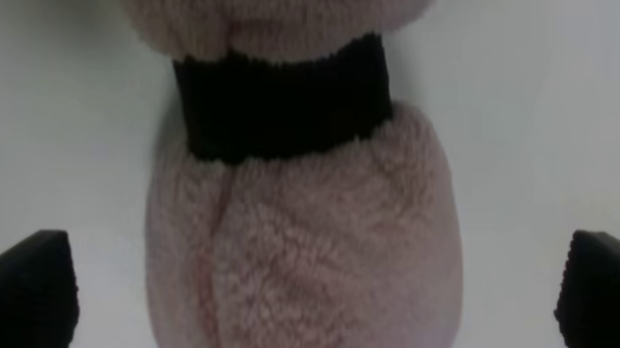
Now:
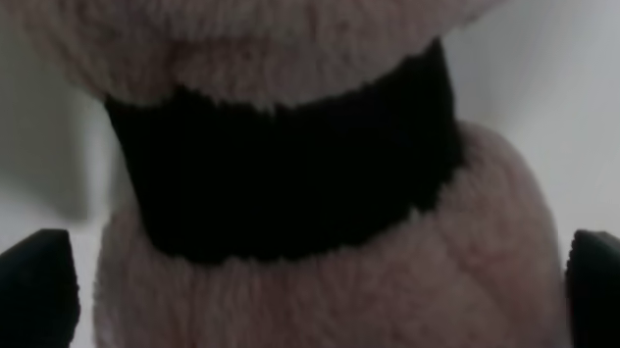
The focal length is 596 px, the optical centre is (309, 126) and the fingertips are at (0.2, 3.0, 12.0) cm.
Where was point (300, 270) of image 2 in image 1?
[288, 163]
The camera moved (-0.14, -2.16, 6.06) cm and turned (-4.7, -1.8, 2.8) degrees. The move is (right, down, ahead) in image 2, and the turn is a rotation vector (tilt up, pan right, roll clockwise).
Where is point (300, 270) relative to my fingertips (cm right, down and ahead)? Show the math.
Match in image 1: (288, 163)
Lens distortion: small
Corrected for the turn = (288, 163) rotated by (4.7, 1.8, -2.8) degrees = (307, 115)
Shift in y = 115 - 270 = -155 px
Pixels from centre = 115 - 126 = -11 px
Depth = (focal length × move down - pixels from centre × move ahead) / shift = (596 × (-2.16) - (-11) × 6.06) / (-155) = (-1287.36 - (-66.66)) / (-155) = -1220.7 / (-155) = 7.9 cm
Right of the camera = (x - centre x) × depth / focal length = (300 - 309) × 7.9 / 596 = -0.1 cm
Down from the camera = (y - centre y) × depth / focal length = (270 - 126) × 7.9 / 596 = 1.9 cm
Offset = (right, down, depth) - fingertips = (-0.1, 1.9, 7.9) - (0.2, 3.0, 12.0) = (-0.3, -1.1, -4.1) cm
Between the fingers? no
